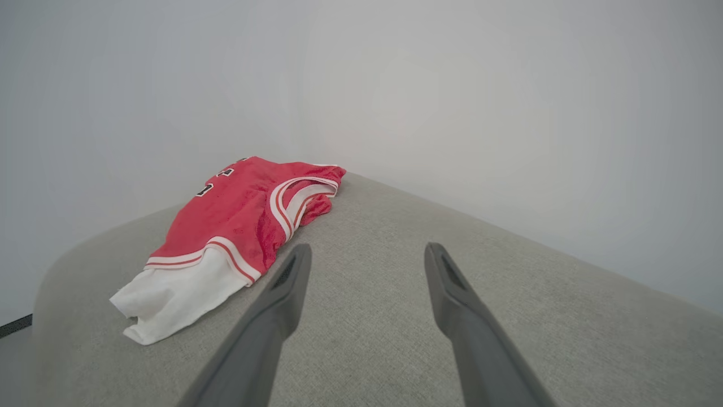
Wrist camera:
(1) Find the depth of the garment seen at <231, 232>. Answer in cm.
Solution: 28.8 cm.
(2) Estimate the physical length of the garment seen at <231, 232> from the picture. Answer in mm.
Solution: 293 mm.
